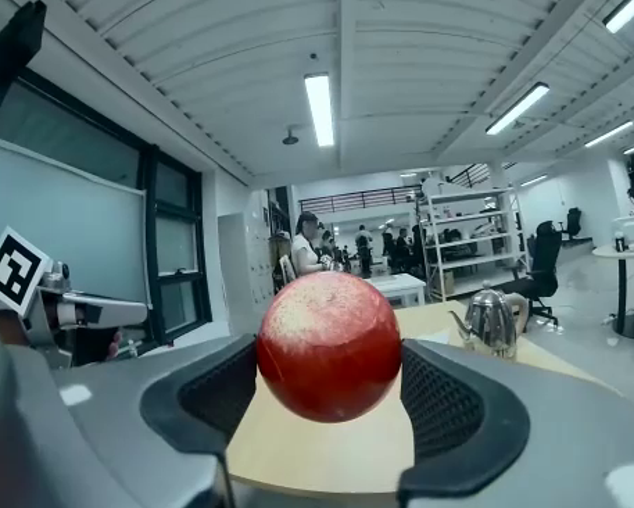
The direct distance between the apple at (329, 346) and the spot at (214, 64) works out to 7.4 ft.
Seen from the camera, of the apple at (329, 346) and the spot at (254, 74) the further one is the spot at (254, 74).
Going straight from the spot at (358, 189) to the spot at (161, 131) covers 14.7 ft.
